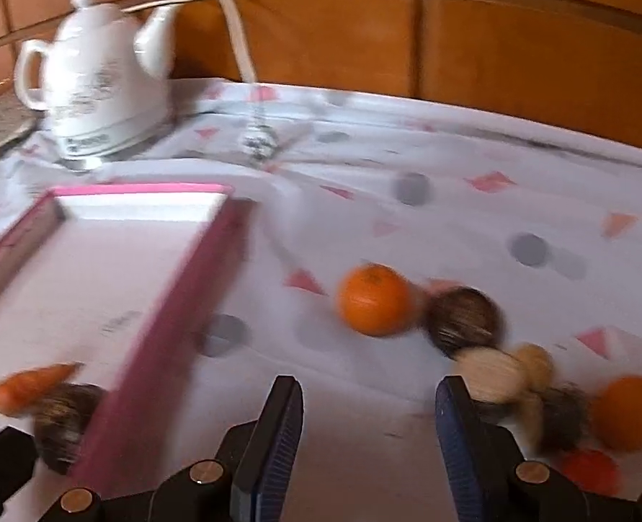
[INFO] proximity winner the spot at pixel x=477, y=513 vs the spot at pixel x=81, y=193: The spot at pixel x=477, y=513
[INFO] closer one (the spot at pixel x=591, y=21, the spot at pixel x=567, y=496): The spot at pixel x=567, y=496
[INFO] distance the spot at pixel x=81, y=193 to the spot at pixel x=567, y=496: 15.0 inches
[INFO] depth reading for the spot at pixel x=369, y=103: 16.9 inches
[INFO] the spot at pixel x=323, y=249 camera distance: 11.5 inches
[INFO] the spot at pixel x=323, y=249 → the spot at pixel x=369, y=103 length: 8.3 inches
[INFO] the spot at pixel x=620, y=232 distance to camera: 10.9 inches
